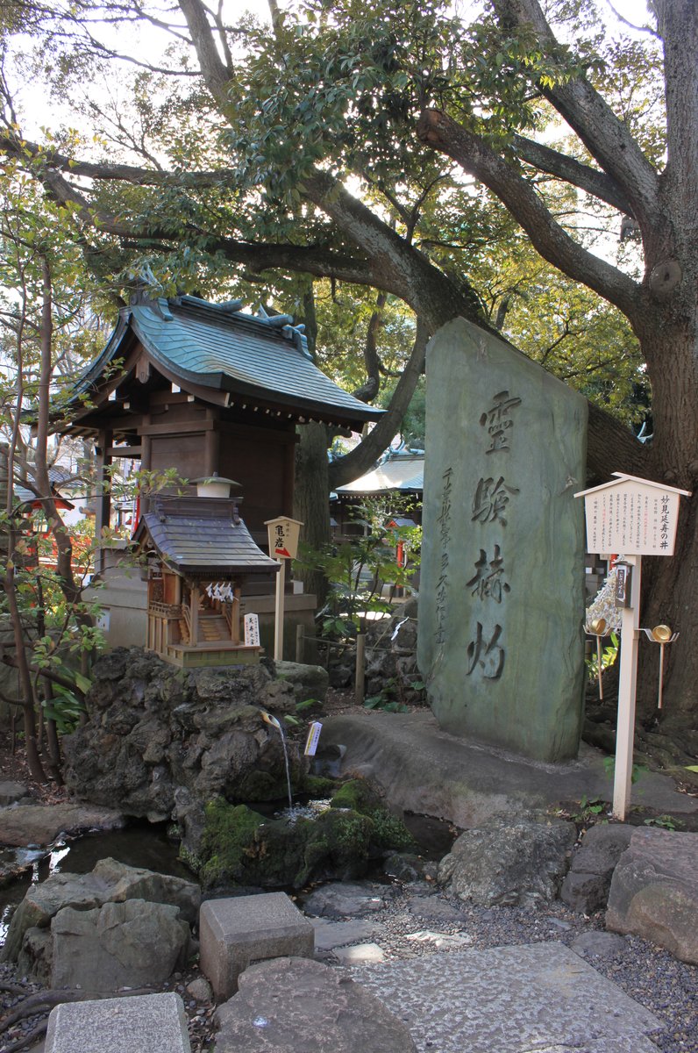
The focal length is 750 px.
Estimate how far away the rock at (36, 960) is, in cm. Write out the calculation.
Endpoints: (41, 927), (34, 982)
Real size ≈ 27.2 cm
Apparent size = sqrt((41 - 34)^2 + (982 - 927)^2) = 55 px
Distance from the camera = focal length * real size / apparent size = 750 * 27.2 / 55 = 370.9 cm
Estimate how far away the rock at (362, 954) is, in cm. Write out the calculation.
Endpoints: (334, 957), (384, 951)
Real size ≈ 25.7 cm
Apparent size = sqrt((384 - 334)^2 + (957 - 951)^2) = 50 px
Distance from the camera = focal length * real size / apparent size = 750 * 25.7 / 50 = 385.5 cm
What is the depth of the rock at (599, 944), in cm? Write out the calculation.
Endpoints: (571, 944), (627, 944)
Real size ≈ 29.1 cm
Apparent size = 627 - 571 = 56 px
Distance from the camera = focal length * real size / apparent size = 750 * 29.1 / 56 = 389.7 cm
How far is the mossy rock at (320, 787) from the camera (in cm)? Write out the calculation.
Endpoints: (300, 787), (338, 786)
Real size ≈ 33.7 cm
Apparent size = sqrt((338 - 300)^2 + (787 - 786)^2) = 38 px
Distance from the camera = focal length * real size / apparent size = 750 * 33.7 / 38 = 665.1 cm
